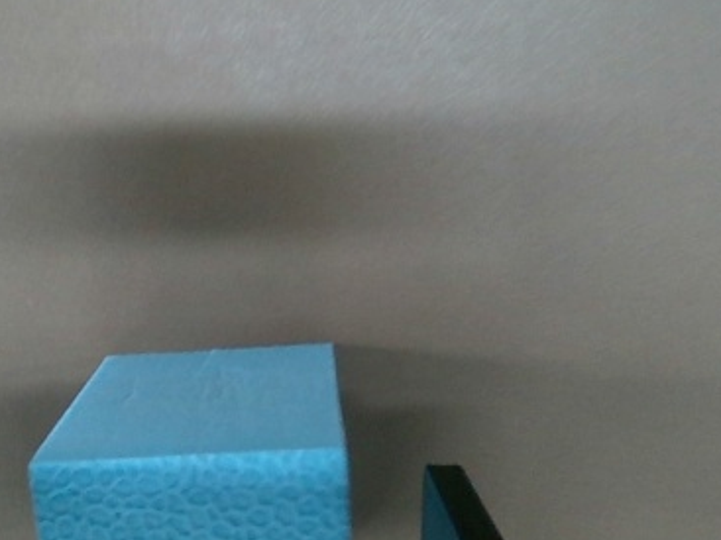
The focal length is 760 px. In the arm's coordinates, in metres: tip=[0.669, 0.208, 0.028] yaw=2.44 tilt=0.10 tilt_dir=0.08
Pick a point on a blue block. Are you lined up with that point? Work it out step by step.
Blue block: at (193, 517)
Where the gripper would land: (201, 478)
Gap right in the picture ~ 0.002 m
Gap up in the picture ~ 0.008 m (measured in the arm's xy plane; from this camera angle, the point appears below the landing spot)
Picture right, in the arm's axes = (cos(yaw), sin(yaw)) = (cos(2.44), sin(2.44)) = (-0.764, 0.645)
Picture up, in the arm's axes = (-sin(yaw), cos(yaw)) = (-0.645, -0.764)
Move = gap right * picture right + gap up * picture up = 0.002 * (-0.764, 0.645) + 0.008 * (-0.645, -0.764) = (-0.007, -0.005) m
New position = tip + move = (0.669, 0.208) + (-0.007, -0.005) = (0.662, 0.203) m
Distance to move = sqrt((-0.007)**2 + (-0.005)**2) = 0.009 m
Lined up (within 0.02 m)? 0.009 < 0.02, so yes
